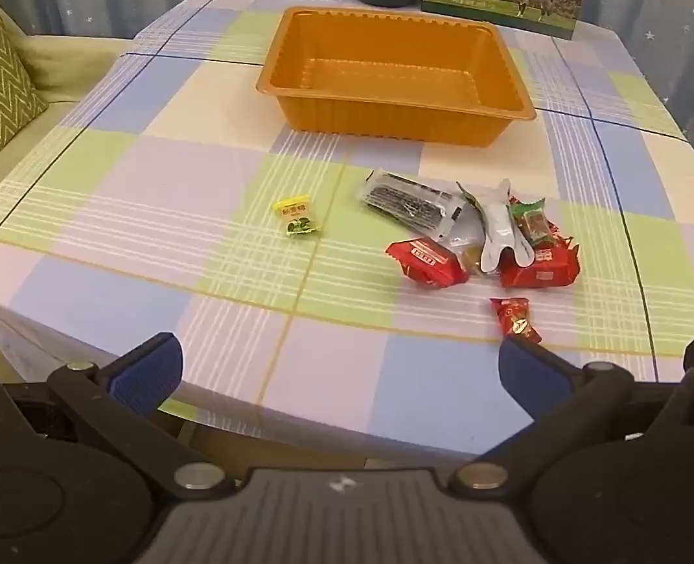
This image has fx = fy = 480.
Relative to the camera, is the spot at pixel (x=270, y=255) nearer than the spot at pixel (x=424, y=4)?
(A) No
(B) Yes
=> B
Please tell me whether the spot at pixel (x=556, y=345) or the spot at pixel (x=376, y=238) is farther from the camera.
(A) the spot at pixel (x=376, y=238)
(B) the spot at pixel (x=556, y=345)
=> A
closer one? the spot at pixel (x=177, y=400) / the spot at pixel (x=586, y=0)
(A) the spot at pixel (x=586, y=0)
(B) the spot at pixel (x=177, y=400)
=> B
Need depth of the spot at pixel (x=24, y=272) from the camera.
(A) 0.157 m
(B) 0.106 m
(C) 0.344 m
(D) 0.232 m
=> C
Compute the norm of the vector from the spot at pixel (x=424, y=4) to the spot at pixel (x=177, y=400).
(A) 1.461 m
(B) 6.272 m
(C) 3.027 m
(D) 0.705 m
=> D
